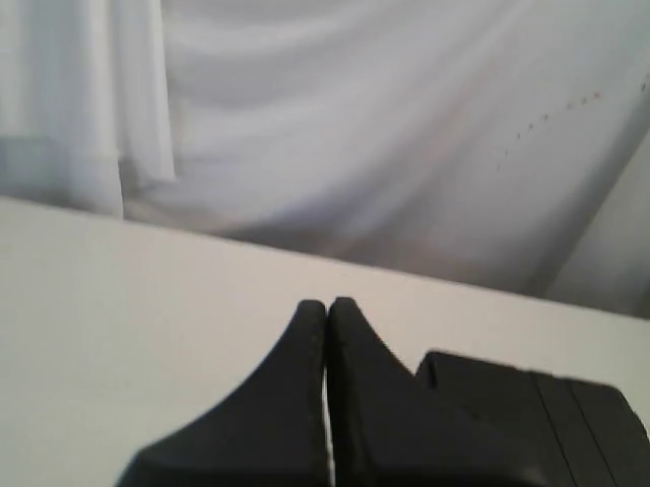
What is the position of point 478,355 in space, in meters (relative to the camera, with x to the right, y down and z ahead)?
(0.193, 0.167, 0.623)

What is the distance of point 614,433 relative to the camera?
1.546ft

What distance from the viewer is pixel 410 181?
86.9 centimetres

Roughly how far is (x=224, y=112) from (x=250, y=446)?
31.34 inches

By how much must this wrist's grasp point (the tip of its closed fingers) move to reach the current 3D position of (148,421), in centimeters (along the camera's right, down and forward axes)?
(-15.9, 15.0, 33.7)

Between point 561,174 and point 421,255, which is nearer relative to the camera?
point 561,174

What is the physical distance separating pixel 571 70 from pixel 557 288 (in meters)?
0.428

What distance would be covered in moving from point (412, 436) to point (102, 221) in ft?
2.472

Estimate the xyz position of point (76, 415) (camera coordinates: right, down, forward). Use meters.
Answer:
(-0.219, 0.173, 0.448)

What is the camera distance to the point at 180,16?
0.736 meters

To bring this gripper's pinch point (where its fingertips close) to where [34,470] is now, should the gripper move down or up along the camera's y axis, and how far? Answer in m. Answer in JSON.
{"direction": "down", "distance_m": 0.166}

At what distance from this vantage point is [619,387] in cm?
62.0

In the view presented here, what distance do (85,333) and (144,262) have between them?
0.146 metres

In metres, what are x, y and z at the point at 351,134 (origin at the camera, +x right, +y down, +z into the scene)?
(0.047, -0.143, 0.824)

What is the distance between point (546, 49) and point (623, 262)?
435 millimetres

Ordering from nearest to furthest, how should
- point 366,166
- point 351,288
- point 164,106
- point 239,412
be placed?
point 239,412 < point 351,288 < point 164,106 < point 366,166

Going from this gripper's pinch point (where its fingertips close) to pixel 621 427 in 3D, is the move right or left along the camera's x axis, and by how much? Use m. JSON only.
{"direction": "right", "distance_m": 0.281}

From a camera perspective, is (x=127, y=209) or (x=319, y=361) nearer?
(x=319, y=361)

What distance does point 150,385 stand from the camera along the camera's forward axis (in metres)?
0.492

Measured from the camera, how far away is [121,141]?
81.7cm

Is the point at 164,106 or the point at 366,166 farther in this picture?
the point at 366,166

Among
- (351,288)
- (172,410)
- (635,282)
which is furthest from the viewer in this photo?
(635,282)

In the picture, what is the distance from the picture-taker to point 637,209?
34.58 inches

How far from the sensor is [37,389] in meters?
0.465

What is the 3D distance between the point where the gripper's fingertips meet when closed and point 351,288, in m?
0.586

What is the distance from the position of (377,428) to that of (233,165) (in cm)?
81.9

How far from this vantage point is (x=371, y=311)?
0.662 meters
